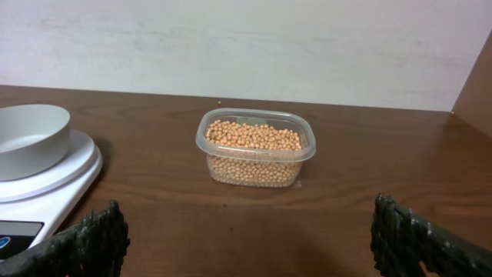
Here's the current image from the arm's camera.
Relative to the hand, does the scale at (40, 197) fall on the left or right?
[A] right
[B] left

[B] left

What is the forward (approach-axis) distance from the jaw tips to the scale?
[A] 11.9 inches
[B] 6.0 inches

[B] 6.0 inches

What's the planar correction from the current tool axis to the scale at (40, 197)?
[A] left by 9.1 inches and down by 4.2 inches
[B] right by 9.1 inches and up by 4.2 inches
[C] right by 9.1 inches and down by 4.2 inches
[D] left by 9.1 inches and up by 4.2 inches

[A] left by 9.1 inches and down by 4.2 inches

